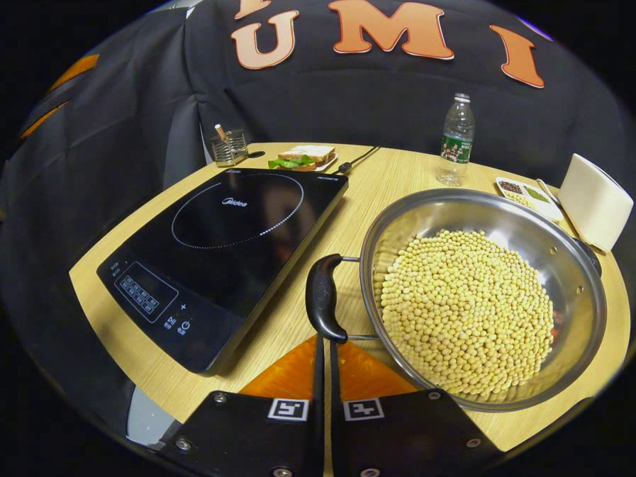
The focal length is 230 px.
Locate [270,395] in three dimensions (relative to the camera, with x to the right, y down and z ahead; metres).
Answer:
(-0.021, 0.075, 0.072)

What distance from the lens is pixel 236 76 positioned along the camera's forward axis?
2.000ft

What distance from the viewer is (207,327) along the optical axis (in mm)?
151

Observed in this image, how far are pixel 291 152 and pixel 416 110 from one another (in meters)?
0.416

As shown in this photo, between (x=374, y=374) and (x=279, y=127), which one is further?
(x=279, y=127)

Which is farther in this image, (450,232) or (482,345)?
(450,232)

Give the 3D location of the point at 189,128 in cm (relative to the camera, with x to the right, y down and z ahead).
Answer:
(-51.4, -49.6, 70.1)

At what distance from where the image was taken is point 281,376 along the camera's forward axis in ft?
0.291

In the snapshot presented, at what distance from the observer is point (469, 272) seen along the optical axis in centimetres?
21.6

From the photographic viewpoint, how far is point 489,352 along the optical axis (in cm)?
13.8

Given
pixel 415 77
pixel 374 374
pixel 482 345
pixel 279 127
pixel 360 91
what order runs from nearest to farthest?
pixel 374 374 < pixel 482 345 < pixel 415 77 < pixel 360 91 < pixel 279 127

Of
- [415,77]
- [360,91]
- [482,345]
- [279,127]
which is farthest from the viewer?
[279,127]

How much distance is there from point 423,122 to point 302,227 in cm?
58.6

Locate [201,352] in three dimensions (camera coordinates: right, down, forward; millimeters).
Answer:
(-88, 96, 134)

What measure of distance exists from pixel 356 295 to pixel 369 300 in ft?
0.266

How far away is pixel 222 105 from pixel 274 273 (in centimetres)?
88.3

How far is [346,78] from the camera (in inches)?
20.77

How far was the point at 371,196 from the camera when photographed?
383 millimetres

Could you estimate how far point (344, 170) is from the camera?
42.6 centimetres

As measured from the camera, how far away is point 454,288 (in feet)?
0.667

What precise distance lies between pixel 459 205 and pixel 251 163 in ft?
1.633

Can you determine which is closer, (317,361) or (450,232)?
(317,361)

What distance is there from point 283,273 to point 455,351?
7.00 inches
